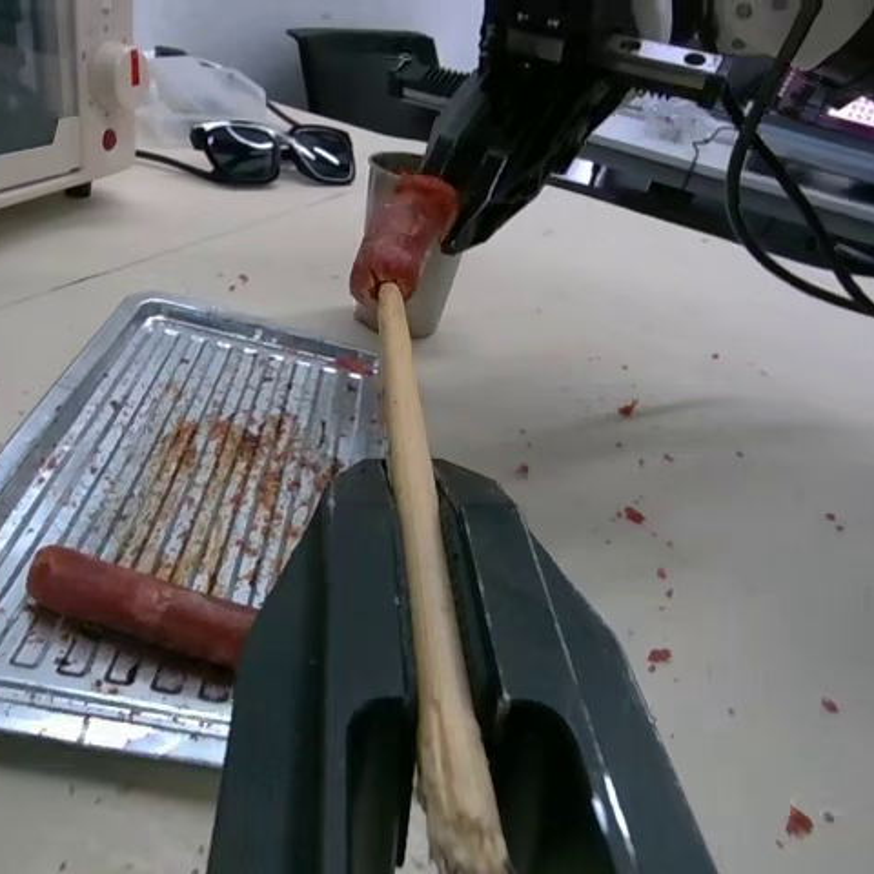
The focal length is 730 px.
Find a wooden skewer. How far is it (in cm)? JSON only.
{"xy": [468, 845], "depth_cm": 5.7}
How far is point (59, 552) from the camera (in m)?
0.201
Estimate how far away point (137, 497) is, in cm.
24.9
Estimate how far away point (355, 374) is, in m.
0.348
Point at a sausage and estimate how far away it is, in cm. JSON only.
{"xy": [81, 587], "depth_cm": 19.5}
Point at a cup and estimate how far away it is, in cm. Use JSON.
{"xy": [428, 304], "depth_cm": 39.9}
